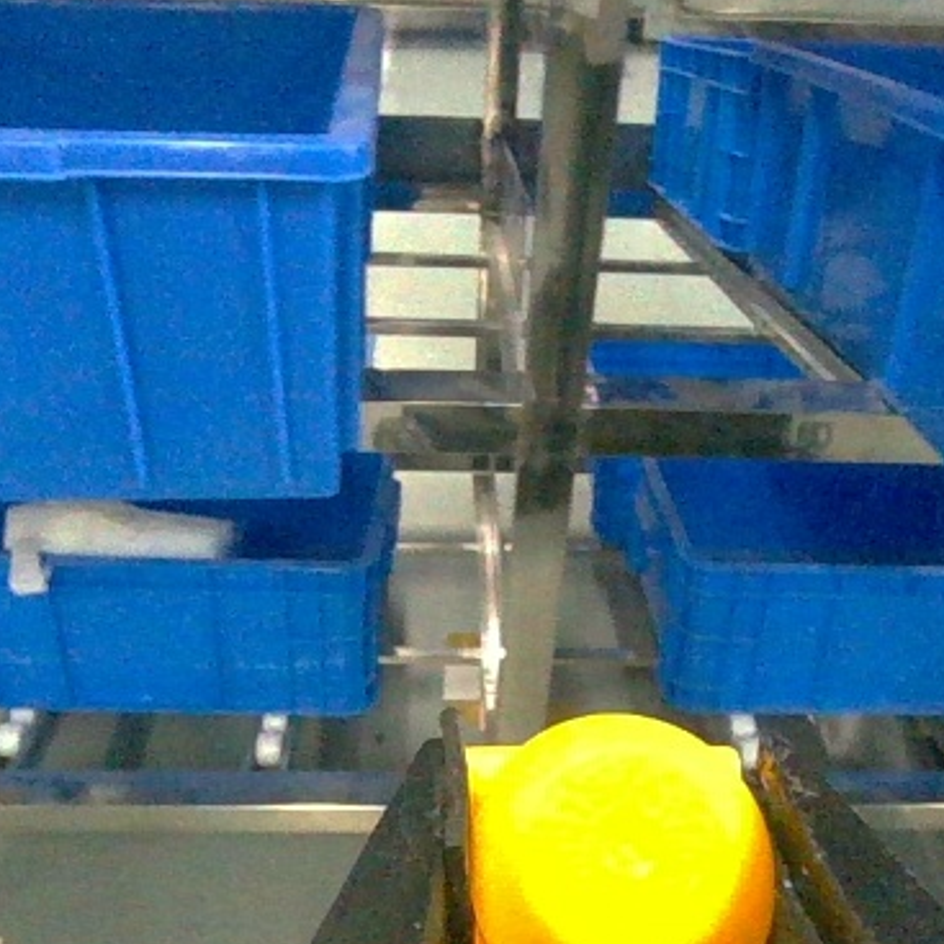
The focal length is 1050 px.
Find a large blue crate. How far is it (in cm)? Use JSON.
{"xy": [24, 245], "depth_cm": 41.3}
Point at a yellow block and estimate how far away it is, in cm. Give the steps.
Position in the image: (616, 896)
Endpoints: (474, 927), (770, 927)
Apparent span = 770 - 474 = 296 px
Physical span ≈ 2.5 cm
Distance from the camera = focal length × physical span / apparent span = 1050 × 2.5 / 296 = 8.9 cm
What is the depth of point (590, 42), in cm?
47.6
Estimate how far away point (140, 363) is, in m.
0.452
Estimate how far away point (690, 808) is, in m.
0.086
